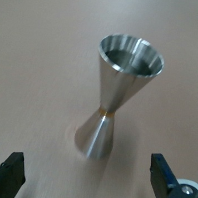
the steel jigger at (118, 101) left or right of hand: right
